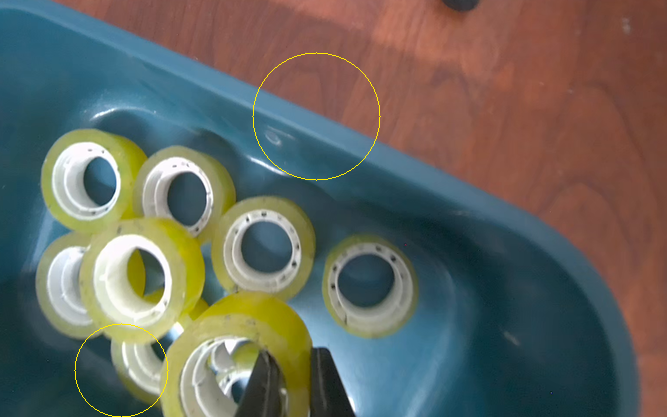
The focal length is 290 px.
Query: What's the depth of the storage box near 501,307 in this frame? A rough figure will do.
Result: 13cm
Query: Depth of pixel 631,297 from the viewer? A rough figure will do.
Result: 15cm
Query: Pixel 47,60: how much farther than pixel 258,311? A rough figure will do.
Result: 2cm
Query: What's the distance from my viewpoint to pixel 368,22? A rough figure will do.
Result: 14cm
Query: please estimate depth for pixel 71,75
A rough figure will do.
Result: 12cm
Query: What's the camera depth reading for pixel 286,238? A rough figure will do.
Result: 14cm
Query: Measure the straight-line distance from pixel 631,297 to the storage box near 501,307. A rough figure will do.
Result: 7cm
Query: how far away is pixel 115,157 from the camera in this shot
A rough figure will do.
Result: 13cm
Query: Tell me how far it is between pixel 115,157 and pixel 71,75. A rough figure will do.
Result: 4cm
